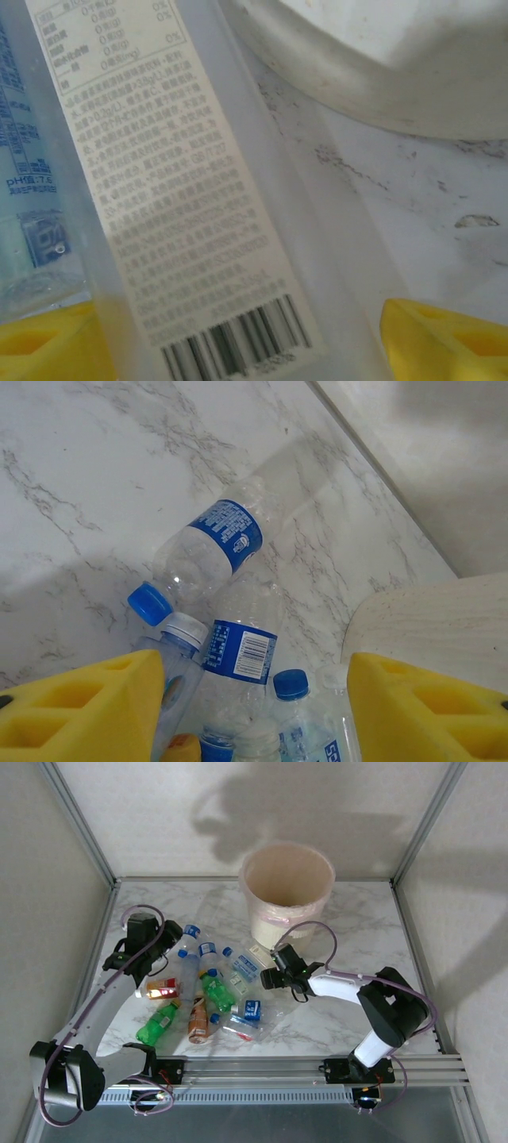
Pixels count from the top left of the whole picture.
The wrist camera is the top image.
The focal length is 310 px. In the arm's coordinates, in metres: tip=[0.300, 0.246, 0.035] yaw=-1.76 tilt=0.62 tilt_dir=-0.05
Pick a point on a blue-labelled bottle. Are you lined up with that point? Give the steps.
Blue-labelled bottle: at (24, 159)
Spot straight below the gripper: (256, 313)
Error right in the picture ≈ -0.068 m
Error up in the picture ≈ 0.045 m
Picture right, in the arm's axes = (cos(yaw), sin(yaw)) = (cos(-1.76), sin(-1.76)) = (-0.188, -0.982)
Picture up, in the arm's axes = (-sin(yaw), cos(yaw)) = (0.982, -0.188)
Move = error right × picture right + error up × picture up = -0.068 × (-0.188, -0.982) + 0.045 × (0.982, -0.188) = (0.057, 0.058) m
Target = tip + move = (0.300, 0.246) + (0.057, 0.058) = (0.357, 0.304) m
Distance to move = √(0.057² + 0.058²) = 0.081 m
Lined up (within 0.02 m)? 0.081 ≥ 0.02, so no
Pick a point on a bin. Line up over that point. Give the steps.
Bin: at (381, 47)
Spot straight below the gripper: (256, 313)
Error right in the picture ≈ 0.032 m
Error up in the picture ≈ 0.065 m
Picture right, in the arm's axes = (cos(yaw), sin(yaw)) = (cos(-1.76), sin(-1.76)) = (-0.188, -0.982)
Picture up, in the arm's axes = (-sin(yaw), cos(yaw)) = (0.982, -0.188)
Move = error right × picture right + error up × picture up = 0.032 × (-0.188, -0.982) + 0.065 × (0.982, -0.188) = (0.058, -0.044) m
Target = tip + move = (0.300, 0.246) + (0.058, -0.044) = (0.358, 0.202) m
Distance to move = √(0.058² + (-0.044)²) = 0.073 m
Lined up already (within 0.02 m)? 0.073 ≥ 0.02, so no
